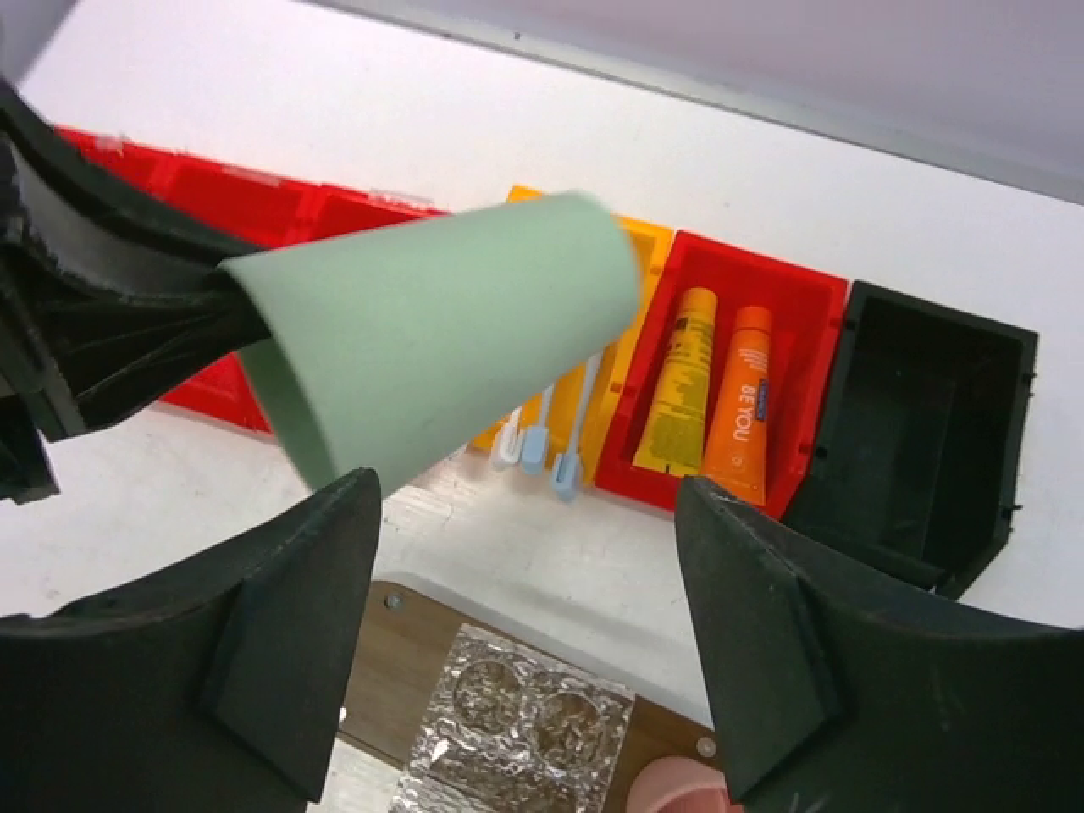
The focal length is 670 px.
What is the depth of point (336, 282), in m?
0.19
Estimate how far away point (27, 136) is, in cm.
14.5
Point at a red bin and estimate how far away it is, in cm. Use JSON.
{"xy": [805, 305], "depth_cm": 46.6}
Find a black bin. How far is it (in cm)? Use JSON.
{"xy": [923, 424], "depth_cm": 48.5}
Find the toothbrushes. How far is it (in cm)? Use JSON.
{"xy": [534, 447], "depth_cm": 43.1}
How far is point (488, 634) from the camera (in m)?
0.36
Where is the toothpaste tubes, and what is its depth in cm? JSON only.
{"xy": [683, 376], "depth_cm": 46.6}
